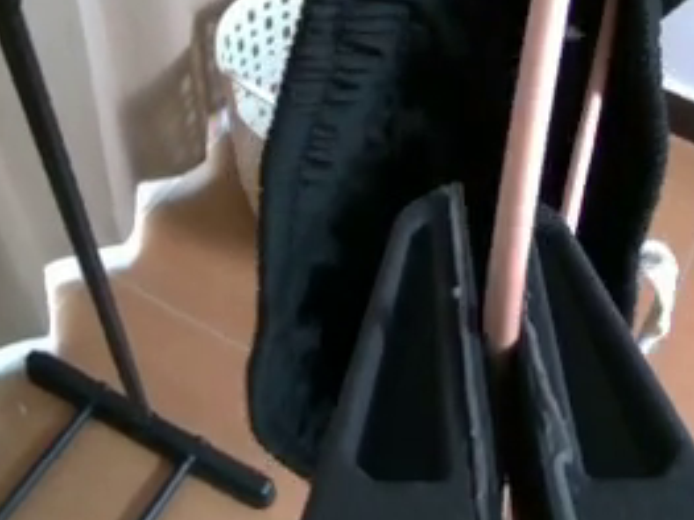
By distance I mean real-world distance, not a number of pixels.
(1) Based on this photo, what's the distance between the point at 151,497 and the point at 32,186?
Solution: 43 cm
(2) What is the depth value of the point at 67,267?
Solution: 128 cm
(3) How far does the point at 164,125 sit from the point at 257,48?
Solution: 19 cm
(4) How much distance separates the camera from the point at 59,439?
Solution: 118 cm
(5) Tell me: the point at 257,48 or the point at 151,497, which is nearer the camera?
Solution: the point at 151,497
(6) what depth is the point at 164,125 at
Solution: 130 cm
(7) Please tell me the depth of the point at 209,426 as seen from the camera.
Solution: 122 cm
